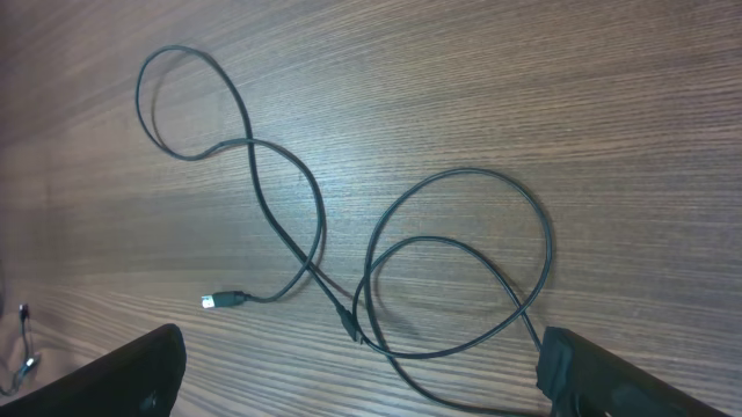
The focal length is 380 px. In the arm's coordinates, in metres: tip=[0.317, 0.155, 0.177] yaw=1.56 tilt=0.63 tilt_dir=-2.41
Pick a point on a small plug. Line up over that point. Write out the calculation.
Small plug: pixel (227, 299)
Spot straight below the gripper: (486, 264)
Error right in the picture ≈ -0.247 m
Error up in the picture ≈ -0.050 m
Picture right, in the arm's axes = (cos(yaw), sin(yaw)) = (cos(1.56), sin(1.56)) = (0.011, 1.000)
Picture up, in the arm's axes = (-sin(yaw), cos(yaw)) = (-1.000, 0.011)
Move = error right × picture right + error up × picture up = -0.247 × (0.011, 1.000) + (-0.050) × (-1.000, 0.011) = (0.047, -0.248) m
Target = tip + move = (0.317, 0.155) + (0.047, -0.248) = (0.364, -0.093) m
Length of the move = √(0.047² + (-0.248)²) = 0.252 m
Lined up already (within 0.02 m)? 0.252 ≥ 0.02, so no
